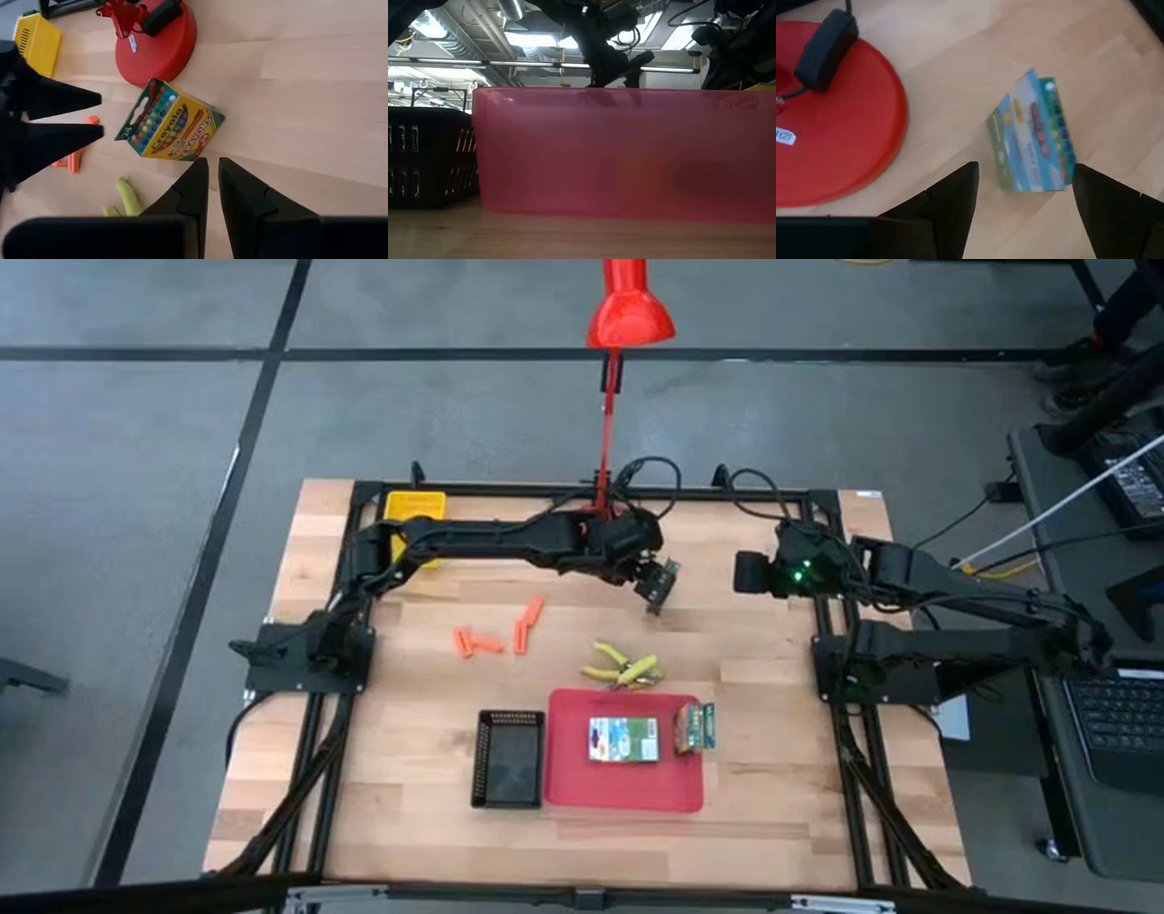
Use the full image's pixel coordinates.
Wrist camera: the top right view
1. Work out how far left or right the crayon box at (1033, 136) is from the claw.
0.9 centimeters right.
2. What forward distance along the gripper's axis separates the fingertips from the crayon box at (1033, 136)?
3.9 centimeters.
